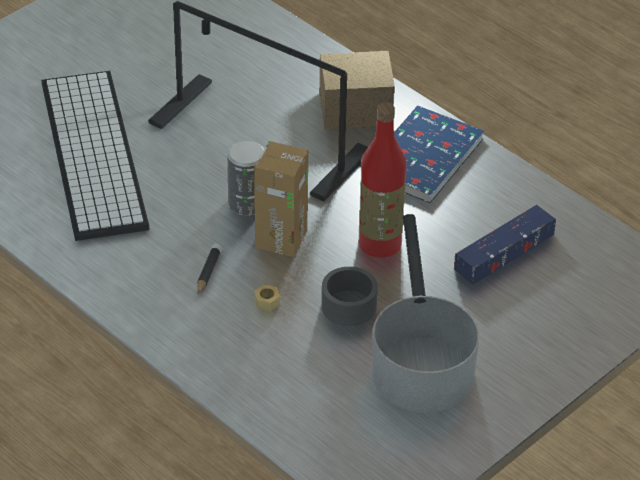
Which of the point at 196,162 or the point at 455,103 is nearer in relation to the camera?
the point at 196,162

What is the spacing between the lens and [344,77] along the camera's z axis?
141.06 inches

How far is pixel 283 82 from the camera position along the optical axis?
3928 mm

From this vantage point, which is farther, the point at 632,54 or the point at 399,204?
the point at 632,54

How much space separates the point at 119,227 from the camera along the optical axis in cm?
361.5

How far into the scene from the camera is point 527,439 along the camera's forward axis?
3.300 meters

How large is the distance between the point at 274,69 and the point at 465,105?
145.4cm

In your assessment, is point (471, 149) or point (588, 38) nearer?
point (471, 149)

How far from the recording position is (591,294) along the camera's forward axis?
353.3cm

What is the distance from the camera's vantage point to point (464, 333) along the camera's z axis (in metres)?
3.396

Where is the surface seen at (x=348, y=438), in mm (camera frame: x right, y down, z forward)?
(45, 312, 3294)

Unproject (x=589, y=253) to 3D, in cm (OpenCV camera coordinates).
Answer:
(46.3, 2.3, 360.5)

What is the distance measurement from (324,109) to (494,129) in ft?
5.011

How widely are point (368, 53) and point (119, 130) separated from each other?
0.476 m

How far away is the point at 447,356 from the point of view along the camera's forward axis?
341.9 cm

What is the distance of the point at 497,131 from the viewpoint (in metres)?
5.264

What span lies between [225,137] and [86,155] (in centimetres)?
25.7
